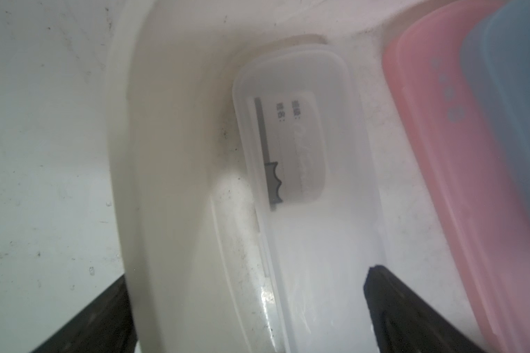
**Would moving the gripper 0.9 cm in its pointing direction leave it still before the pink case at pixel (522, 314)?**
yes

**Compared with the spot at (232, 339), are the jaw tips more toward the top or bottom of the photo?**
The jaw tips are closer to the top edge than the spot at (232, 339).

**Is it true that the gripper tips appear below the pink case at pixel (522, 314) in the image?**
No.

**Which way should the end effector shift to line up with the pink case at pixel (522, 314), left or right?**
Easy: right.

